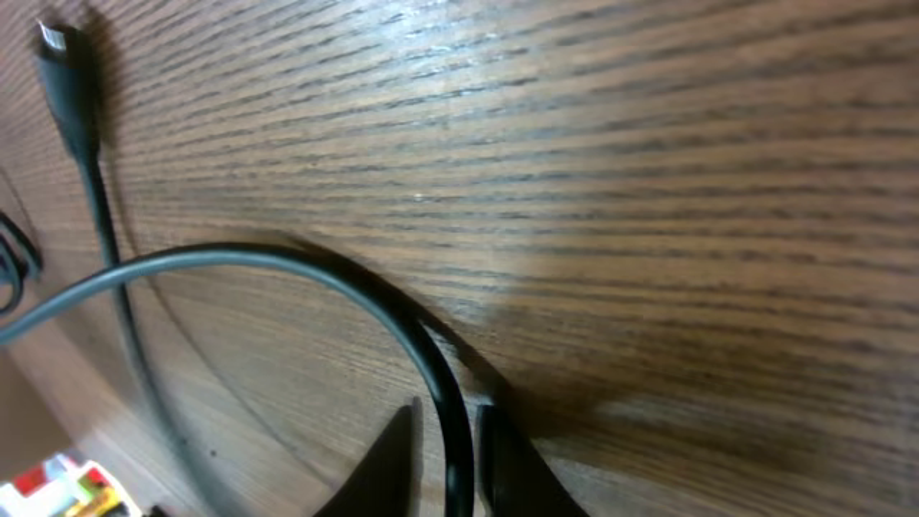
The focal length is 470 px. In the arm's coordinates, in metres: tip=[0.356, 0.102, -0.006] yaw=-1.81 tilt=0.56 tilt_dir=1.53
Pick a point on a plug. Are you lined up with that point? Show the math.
Plug: at (68, 72)
Where the gripper would land: (453, 428)
Gap right in the picture: about -0.124 m
Gap up in the picture: about 0.058 m
Picture right, in the arm's axes = (cos(yaw), sin(yaw)) = (cos(-1.81), sin(-1.81)) = (-0.237, -0.972)
Picture up, in the arm's axes = (-sin(yaw), cos(yaw)) = (0.972, -0.237)
Move = gap right * picture right + gap up * picture up = -0.124 * (-0.237, -0.972) + 0.058 * (0.972, -0.237) = (0.086, 0.107) m
Goal = tip + move = (0.356, 0.102) + (0.086, 0.107) = (0.442, 0.209) m
Length of the move = sqrt(0.086^2 + 0.107^2) = 0.137 m
Lined up (within 0.02 m)? 0.137 >= 0.02, so no
